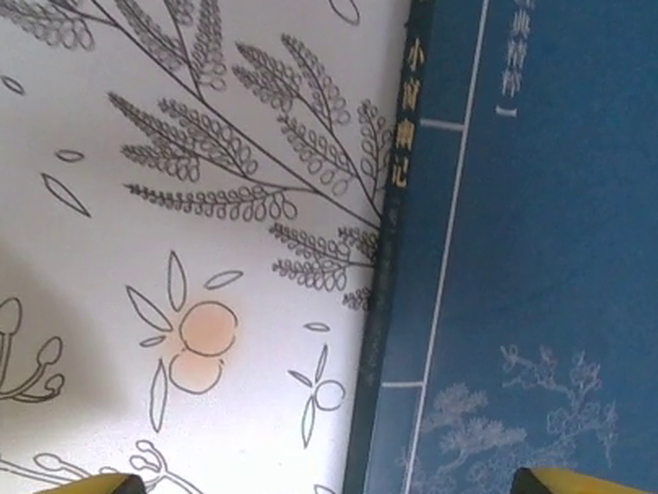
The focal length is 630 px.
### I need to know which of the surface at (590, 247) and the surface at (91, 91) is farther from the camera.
the surface at (590, 247)

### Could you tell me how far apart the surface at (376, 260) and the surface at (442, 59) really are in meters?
0.039 m

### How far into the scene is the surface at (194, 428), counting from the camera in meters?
0.115 m

